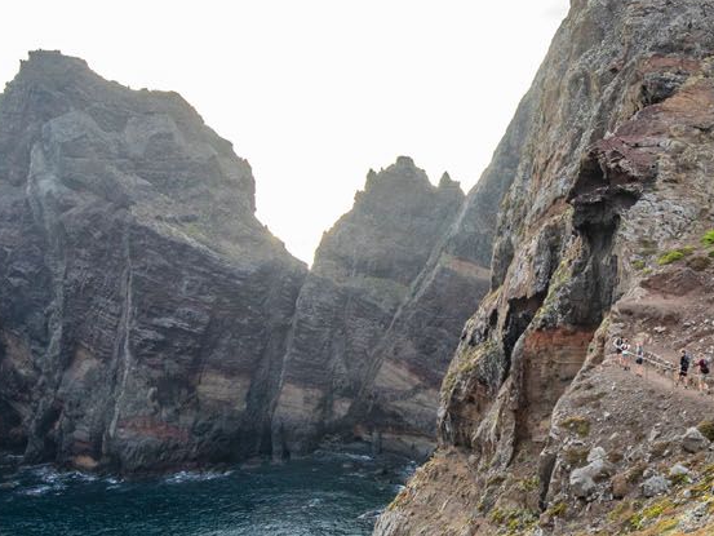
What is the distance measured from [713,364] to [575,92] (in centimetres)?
4644

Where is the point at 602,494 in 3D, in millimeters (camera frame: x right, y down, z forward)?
(8665, 7926, 28194)

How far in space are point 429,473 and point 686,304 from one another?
98.9 feet

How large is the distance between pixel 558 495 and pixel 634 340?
956 cm

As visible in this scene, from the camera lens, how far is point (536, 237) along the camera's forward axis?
58.1 meters

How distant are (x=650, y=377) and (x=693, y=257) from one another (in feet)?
32.4

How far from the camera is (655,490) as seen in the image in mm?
26373

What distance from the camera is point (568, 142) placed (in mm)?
70212

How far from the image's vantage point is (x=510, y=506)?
38.3 m

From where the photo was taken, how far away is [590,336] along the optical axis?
45.2m

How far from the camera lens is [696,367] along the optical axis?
31.2m

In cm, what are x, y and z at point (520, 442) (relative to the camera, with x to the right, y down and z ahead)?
(914, 954, 4485)

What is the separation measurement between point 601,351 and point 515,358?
1130 centimetres

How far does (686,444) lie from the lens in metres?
27.3

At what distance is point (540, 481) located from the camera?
33.2 meters

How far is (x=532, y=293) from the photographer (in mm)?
53761

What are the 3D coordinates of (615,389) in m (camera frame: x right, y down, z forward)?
(10.43, 4.87, 32.29)
